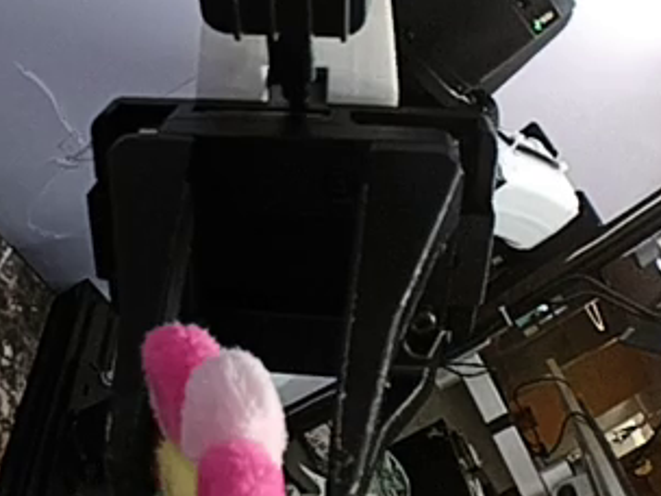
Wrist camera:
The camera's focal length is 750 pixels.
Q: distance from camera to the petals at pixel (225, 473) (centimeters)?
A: 8.1 centimeters.
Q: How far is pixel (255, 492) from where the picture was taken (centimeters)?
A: 8.1 centimeters.
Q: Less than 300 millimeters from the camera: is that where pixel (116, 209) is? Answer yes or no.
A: Yes.
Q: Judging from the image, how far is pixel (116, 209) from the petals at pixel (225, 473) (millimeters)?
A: 79 millimeters.
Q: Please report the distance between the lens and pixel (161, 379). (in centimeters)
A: 9.7 centimeters.
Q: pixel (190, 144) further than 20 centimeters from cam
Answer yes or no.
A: No.
